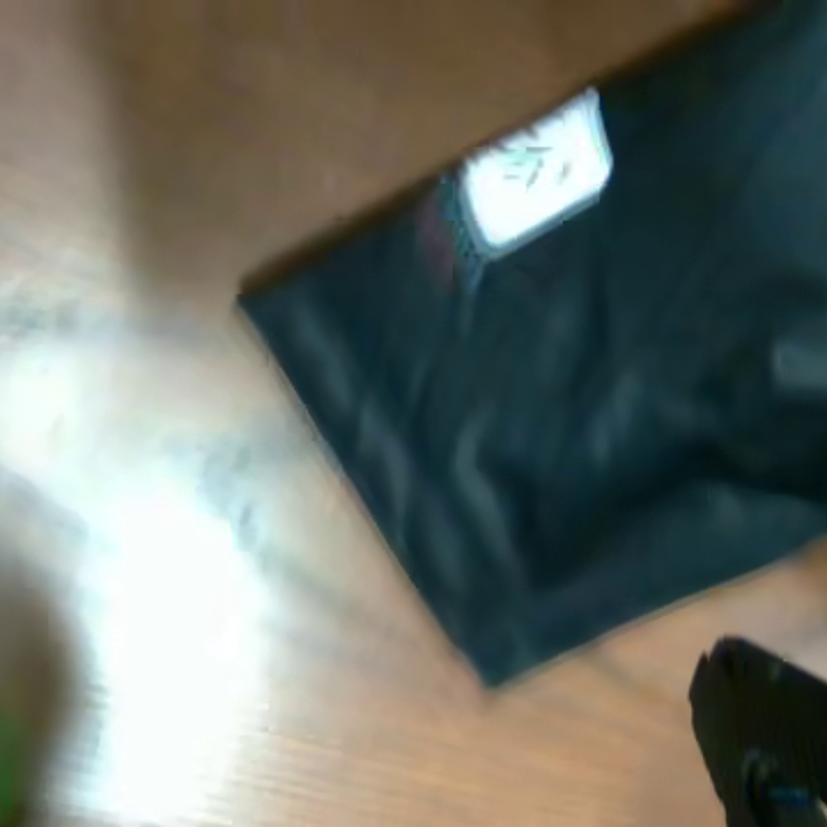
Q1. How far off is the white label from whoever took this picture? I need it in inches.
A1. ~7.3 in

